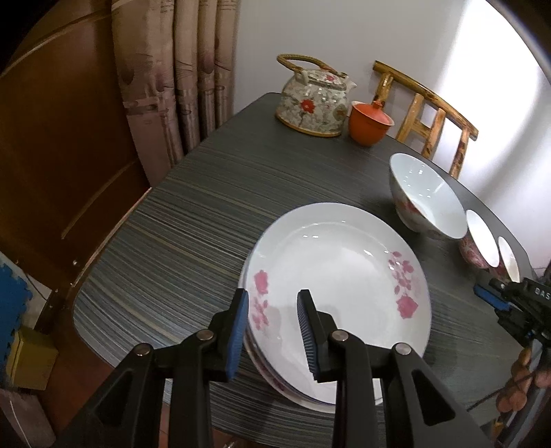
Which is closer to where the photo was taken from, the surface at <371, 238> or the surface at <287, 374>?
the surface at <287, 374>
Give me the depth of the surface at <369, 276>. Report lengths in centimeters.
18.3 centimetres
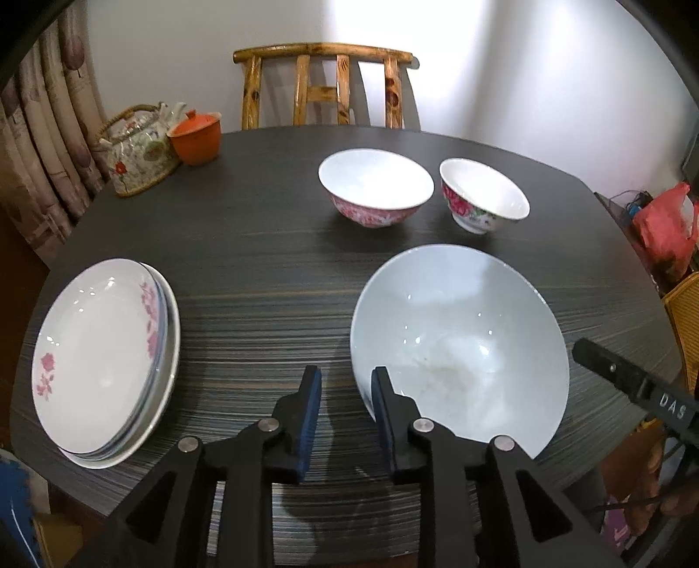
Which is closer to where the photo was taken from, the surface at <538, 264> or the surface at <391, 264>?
the surface at <391, 264>
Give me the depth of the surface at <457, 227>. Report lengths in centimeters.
27.9 centimetres
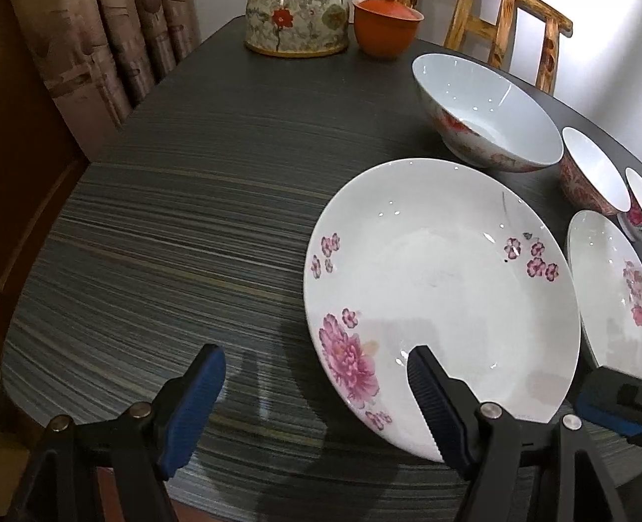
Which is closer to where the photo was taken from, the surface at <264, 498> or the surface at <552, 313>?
the surface at <264, 498>
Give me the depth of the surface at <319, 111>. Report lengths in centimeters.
25.3 centimetres
